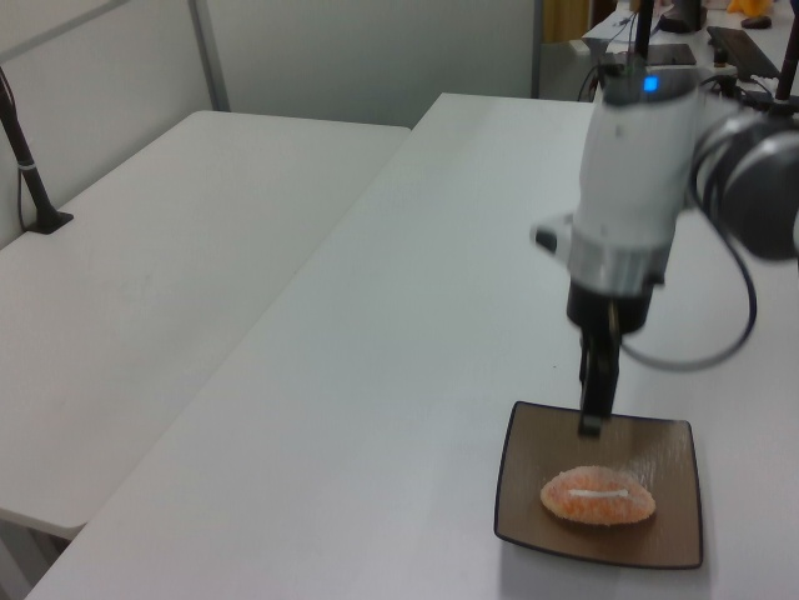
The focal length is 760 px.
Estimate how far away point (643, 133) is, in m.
0.59
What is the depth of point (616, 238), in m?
0.64
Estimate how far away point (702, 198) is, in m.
0.63
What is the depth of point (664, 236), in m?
0.64
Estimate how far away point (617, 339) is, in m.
0.70
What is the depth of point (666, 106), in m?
0.58
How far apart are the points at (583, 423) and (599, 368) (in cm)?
8.1
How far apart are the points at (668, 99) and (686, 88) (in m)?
0.02
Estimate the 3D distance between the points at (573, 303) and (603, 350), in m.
0.05
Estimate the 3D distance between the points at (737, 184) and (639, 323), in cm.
16.1
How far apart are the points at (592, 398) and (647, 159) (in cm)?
22.6
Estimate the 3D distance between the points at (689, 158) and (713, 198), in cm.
3.8
